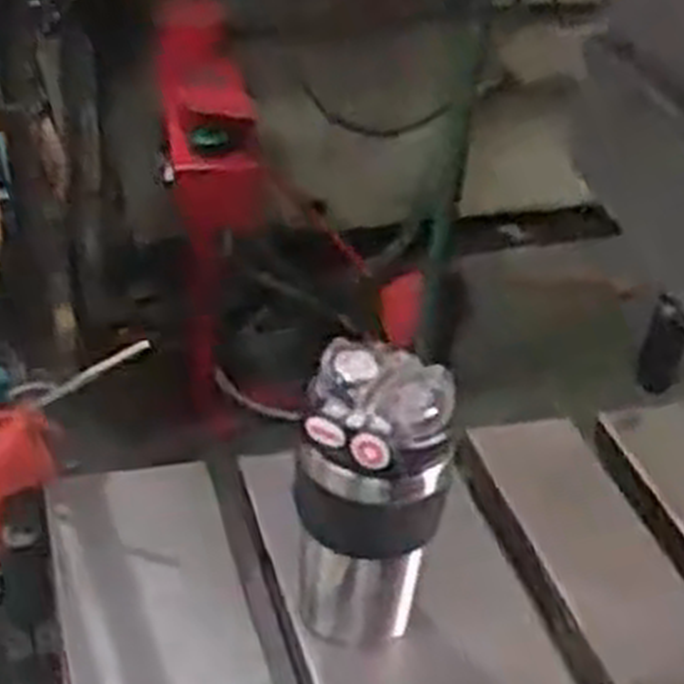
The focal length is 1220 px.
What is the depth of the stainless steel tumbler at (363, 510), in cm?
67.7
